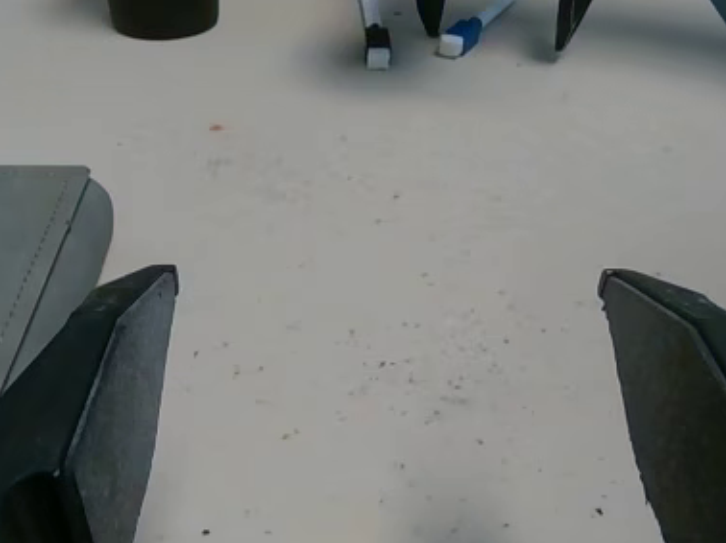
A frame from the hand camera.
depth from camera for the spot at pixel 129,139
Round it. about 30 centimeters
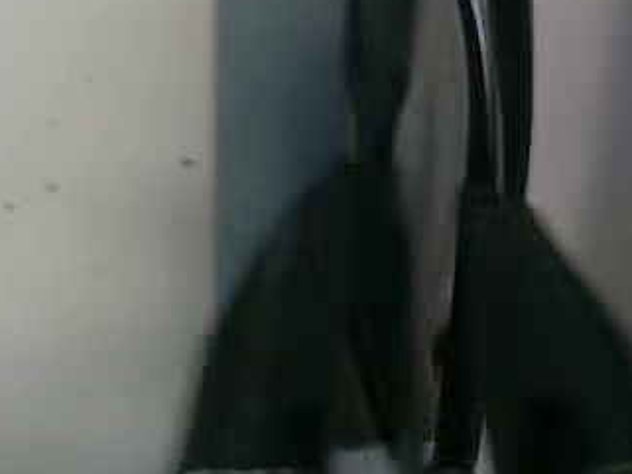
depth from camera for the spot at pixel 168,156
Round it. about 16 centimeters
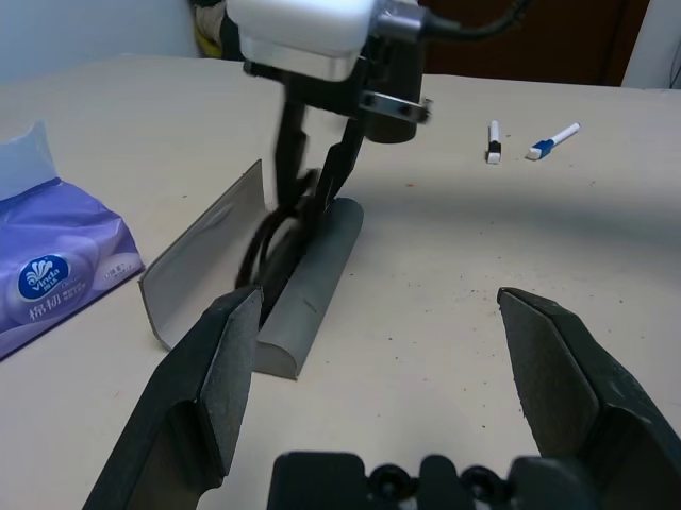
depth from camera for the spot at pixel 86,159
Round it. about 47 centimeters
